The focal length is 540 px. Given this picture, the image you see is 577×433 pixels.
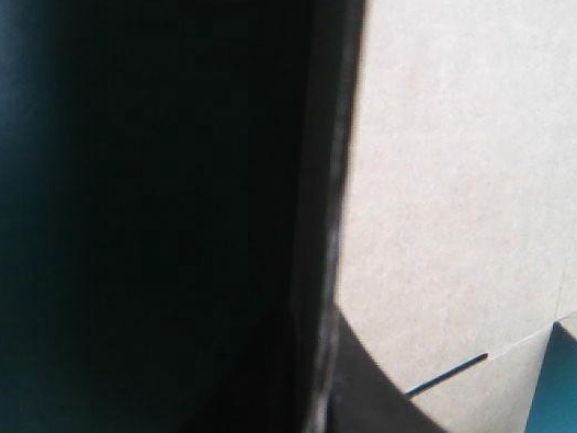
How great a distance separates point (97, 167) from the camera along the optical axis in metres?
0.122

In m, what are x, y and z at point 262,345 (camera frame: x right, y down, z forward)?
(-0.005, 0.023, 0.097)

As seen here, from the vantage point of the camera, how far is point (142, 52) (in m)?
0.120

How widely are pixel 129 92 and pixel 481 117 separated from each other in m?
0.132

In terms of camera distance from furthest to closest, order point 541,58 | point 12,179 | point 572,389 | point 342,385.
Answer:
point 572,389 → point 541,58 → point 12,179 → point 342,385

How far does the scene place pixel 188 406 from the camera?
159 mm

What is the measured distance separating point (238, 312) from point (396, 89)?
0.276 ft

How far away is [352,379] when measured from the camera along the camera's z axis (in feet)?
0.280

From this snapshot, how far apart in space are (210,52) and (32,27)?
3.9 cm

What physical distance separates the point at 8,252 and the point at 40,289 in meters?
0.011

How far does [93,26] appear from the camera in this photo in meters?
0.112

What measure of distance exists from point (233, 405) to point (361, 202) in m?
0.105

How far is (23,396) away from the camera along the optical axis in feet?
0.422

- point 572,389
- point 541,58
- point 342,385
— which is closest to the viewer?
point 342,385

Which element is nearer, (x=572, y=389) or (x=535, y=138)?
(x=535, y=138)

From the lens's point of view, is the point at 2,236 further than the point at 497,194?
No

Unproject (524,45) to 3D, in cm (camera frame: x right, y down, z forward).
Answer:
(8.8, -6.4, 20.1)

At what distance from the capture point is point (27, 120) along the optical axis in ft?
0.364

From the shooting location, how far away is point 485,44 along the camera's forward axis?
18.8cm

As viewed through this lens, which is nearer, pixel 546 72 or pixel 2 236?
pixel 2 236

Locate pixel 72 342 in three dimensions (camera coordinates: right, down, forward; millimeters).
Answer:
(-51, 30, 132)

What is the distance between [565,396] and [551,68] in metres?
0.215

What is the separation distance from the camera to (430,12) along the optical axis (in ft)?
0.551
